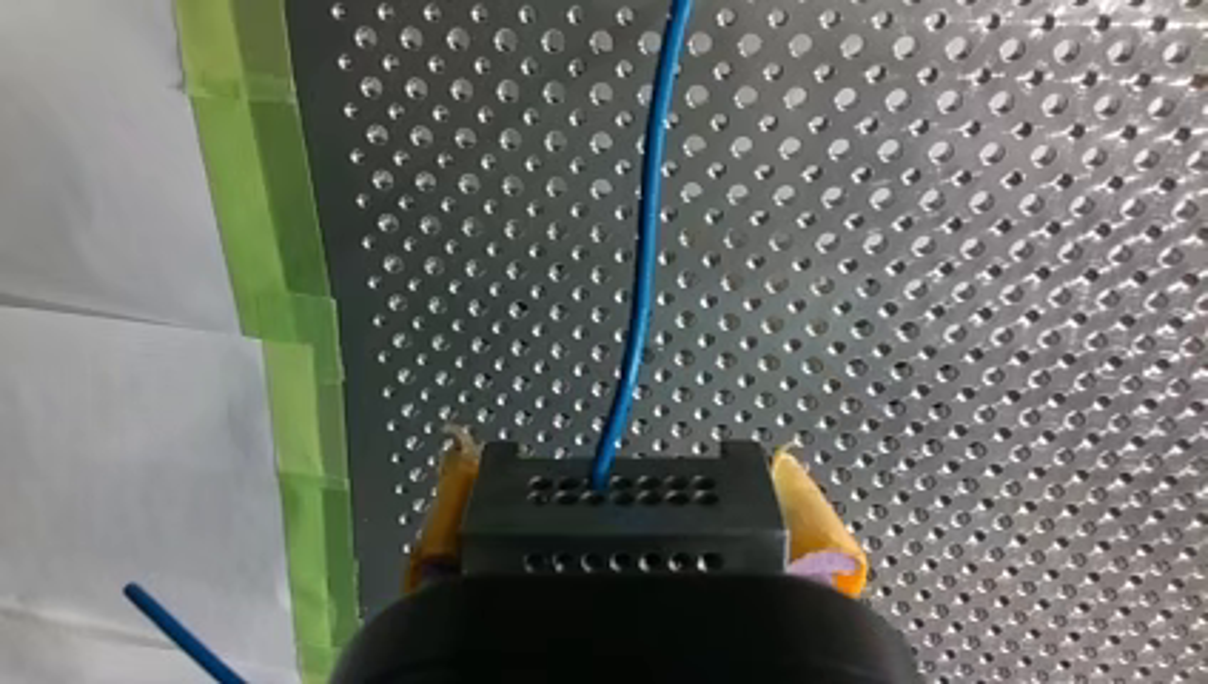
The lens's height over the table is 369 mm.
